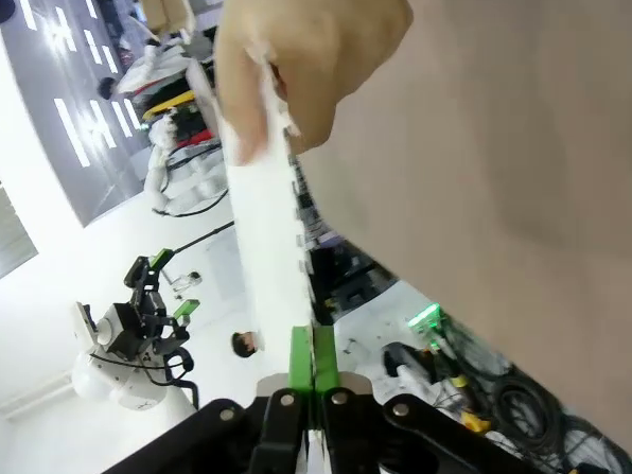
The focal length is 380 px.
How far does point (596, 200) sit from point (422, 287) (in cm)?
37.0

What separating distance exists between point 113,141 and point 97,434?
3316 millimetres

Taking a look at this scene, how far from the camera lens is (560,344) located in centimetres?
30.2

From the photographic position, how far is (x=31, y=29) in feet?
9.16

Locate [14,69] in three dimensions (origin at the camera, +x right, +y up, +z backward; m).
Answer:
(-2.805, 1.563, -2.532)

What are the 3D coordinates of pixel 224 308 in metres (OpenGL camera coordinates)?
(-0.742, -0.572, -3.028)

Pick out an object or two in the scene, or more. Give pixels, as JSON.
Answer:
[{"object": "paper", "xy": [266, 218]}]

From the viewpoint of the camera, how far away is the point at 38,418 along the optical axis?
265.8 centimetres

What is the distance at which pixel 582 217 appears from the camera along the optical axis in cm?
22.6

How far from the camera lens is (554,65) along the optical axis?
0.622 ft

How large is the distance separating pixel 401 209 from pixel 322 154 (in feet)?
0.82

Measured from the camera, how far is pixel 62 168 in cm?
307.3

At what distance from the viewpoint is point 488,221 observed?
33.9 centimetres

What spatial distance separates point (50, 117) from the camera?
302.3cm

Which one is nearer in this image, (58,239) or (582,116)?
(582,116)

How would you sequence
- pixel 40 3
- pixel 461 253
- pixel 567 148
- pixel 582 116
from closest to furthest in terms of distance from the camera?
pixel 582 116 → pixel 567 148 → pixel 461 253 → pixel 40 3

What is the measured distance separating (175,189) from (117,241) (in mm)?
1022

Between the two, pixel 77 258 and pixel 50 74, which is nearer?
pixel 77 258
